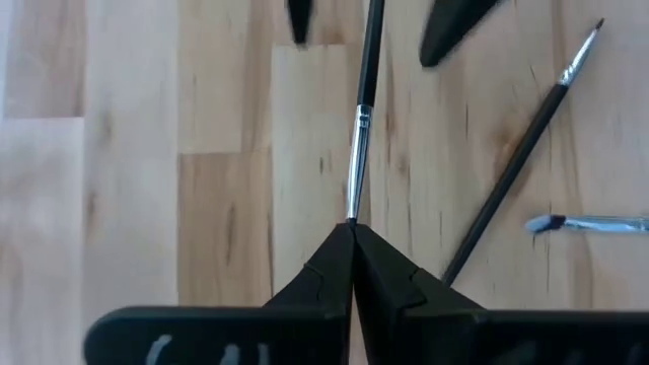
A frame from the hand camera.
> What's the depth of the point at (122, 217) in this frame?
Roughly 14.9cm
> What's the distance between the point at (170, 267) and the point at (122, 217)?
Roughly 3.2cm
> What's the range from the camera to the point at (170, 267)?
Roughly 14.7cm
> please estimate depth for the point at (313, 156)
Roughly 15.0cm
